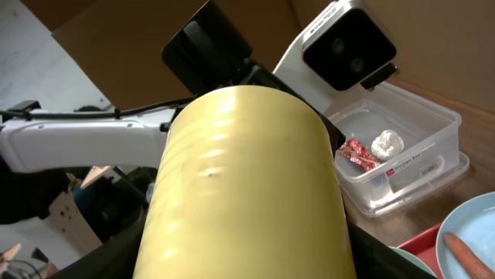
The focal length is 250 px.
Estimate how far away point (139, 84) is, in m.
0.782
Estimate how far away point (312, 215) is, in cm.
7.0
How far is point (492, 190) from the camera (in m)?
0.357
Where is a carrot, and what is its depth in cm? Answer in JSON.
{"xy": [472, 266], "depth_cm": 28.5}
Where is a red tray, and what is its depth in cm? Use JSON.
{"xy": [420, 245], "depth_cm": 34.8}
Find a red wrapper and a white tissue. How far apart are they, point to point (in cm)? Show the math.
Red wrapper: at (353, 150), depth: about 53.2 cm
White tissue: at (387, 146), depth: about 45.8 cm
Difference in the image plane: about 3.5 cm
Depth difference = 53.2 - 45.8 = 7.4 cm
Straight-line distance = sqrt(difference in the image plane^2 + depth difference^2) = sqrt(3.5^2 + 7.4^2) = 8.2 cm
